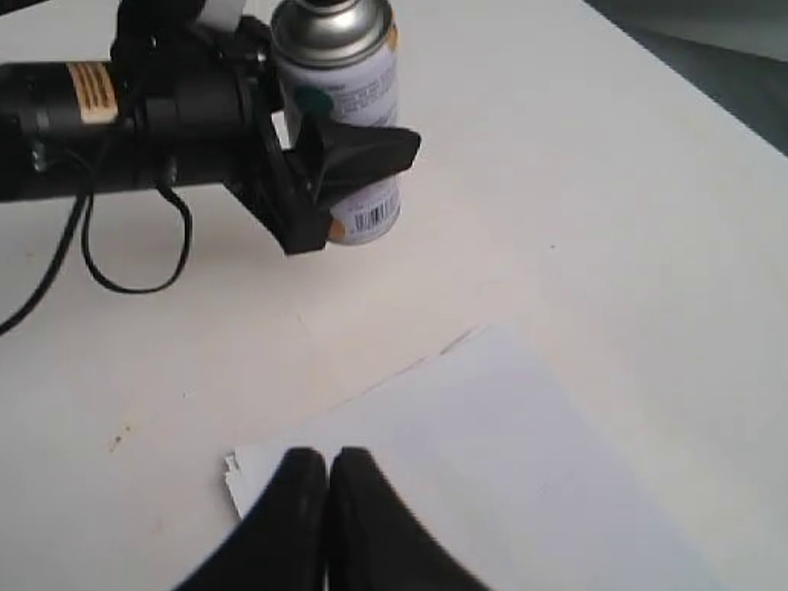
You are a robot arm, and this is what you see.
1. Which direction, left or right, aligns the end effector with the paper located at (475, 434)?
Right.
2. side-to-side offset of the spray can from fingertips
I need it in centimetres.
1.2cm right.
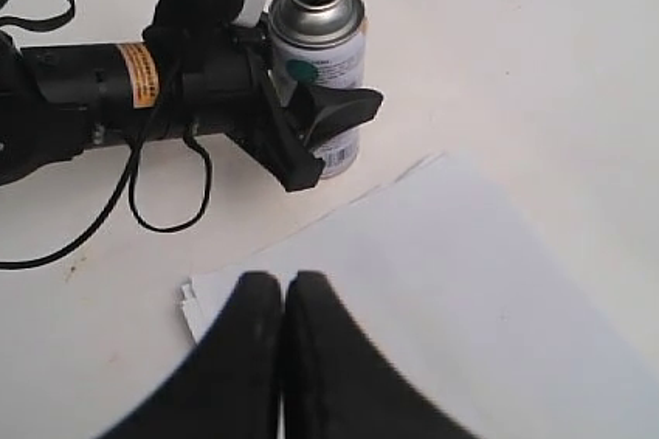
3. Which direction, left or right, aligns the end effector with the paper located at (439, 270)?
Right.
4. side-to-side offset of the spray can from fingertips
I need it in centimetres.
2.8cm right.
